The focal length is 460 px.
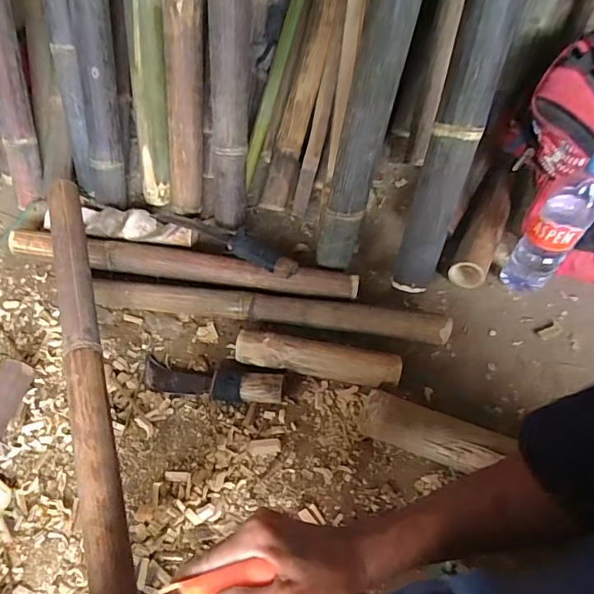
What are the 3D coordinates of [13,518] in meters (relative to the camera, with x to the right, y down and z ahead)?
(-0.396, 0.309, 0.539)

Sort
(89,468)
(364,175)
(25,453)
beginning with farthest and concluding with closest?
(364,175)
(25,453)
(89,468)

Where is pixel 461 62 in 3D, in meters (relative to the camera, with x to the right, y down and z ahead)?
(0.194, -0.280, 0.690)

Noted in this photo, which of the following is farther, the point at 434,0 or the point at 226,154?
the point at 434,0

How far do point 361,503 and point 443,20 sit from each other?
2.740 ft

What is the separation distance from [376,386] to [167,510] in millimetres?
352

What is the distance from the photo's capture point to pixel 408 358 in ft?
2.521

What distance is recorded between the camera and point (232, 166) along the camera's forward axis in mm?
835

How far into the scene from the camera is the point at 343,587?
0.320 metres

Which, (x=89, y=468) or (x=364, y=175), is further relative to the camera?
(x=364, y=175)

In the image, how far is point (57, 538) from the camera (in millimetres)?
532

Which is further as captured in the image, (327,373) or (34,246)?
(34,246)

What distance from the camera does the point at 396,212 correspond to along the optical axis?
0.979 metres

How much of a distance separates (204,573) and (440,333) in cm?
54.5

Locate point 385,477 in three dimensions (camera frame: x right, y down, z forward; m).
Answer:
(0.120, 0.255, 0.634)

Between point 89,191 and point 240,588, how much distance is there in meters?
0.866

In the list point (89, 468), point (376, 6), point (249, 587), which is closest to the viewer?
point (249, 587)

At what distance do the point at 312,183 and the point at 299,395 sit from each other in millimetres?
438

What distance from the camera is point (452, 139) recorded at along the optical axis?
0.716 metres

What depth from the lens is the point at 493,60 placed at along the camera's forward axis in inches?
26.78

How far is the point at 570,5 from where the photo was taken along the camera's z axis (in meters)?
0.992

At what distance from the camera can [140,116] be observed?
0.875 meters

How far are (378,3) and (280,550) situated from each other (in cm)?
66.8
